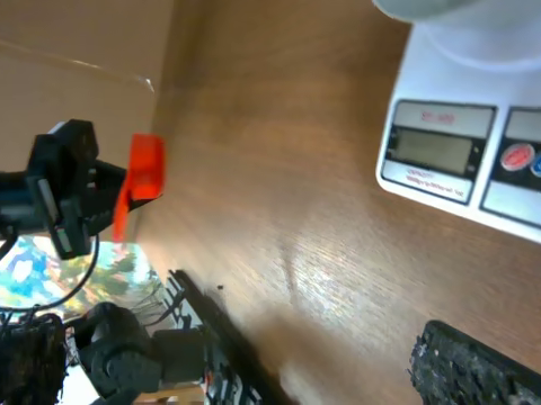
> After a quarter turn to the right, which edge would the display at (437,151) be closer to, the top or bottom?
Bottom
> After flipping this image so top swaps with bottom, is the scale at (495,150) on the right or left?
Right
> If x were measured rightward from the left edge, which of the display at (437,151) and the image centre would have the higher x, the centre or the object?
The object
